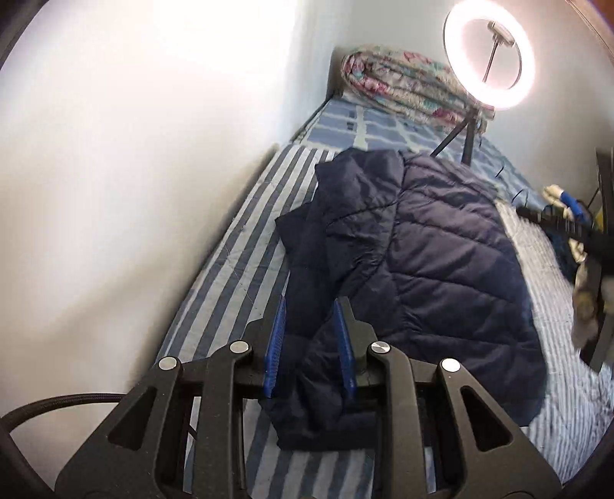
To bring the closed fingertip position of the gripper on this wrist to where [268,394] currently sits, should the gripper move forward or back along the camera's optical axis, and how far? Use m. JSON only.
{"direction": "back", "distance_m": 0.069}

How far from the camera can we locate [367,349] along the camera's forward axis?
7.2 centimetres

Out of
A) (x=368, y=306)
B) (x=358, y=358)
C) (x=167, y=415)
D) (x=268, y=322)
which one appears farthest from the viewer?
(x=368, y=306)

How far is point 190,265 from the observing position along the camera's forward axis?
228 millimetres

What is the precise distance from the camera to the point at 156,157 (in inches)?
5.32

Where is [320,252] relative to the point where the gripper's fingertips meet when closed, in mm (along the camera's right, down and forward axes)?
(11, -25, 100)

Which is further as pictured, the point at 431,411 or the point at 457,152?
the point at 457,152

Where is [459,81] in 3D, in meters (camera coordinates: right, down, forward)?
(0.317, -0.339, 0.330)

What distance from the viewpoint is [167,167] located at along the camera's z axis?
0.495ft

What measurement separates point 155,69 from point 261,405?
251 mm

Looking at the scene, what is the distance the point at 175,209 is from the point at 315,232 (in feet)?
0.46

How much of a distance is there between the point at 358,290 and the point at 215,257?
0.501 feet

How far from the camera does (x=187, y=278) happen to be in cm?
22.6

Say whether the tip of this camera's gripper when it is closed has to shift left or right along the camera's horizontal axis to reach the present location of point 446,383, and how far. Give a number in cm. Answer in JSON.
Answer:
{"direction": "right", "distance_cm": 4.1}

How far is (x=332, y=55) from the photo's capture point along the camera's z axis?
0.74m

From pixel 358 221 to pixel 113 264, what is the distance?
203 mm

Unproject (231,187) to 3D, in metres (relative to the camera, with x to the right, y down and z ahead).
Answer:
(-0.101, -0.071, 0.290)

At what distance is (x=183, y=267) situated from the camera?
21.2 centimetres

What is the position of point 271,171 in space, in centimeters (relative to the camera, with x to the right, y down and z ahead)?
(-6.0, -11.2, 35.8)

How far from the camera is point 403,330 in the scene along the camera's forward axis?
0.537 ft

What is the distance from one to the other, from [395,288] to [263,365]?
143mm

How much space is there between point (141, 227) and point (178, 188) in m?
0.05

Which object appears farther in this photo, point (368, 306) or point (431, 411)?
point (368, 306)

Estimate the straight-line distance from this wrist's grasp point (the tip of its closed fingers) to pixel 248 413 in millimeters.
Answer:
110

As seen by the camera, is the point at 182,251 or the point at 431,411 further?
the point at 182,251

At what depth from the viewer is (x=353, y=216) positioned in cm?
21.6

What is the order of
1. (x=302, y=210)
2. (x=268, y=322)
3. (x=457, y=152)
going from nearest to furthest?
(x=268, y=322), (x=302, y=210), (x=457, y=152)
